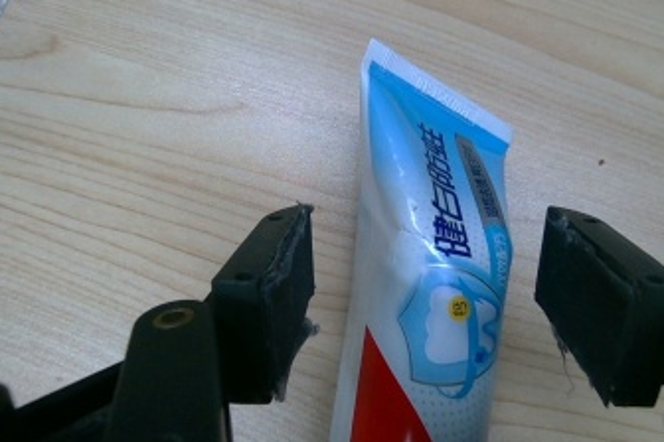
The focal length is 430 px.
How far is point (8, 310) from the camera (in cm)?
12.7
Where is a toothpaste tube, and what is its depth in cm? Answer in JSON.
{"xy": [431, 283], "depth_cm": 9.7}
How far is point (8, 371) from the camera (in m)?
0.12
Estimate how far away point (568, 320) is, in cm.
8.9
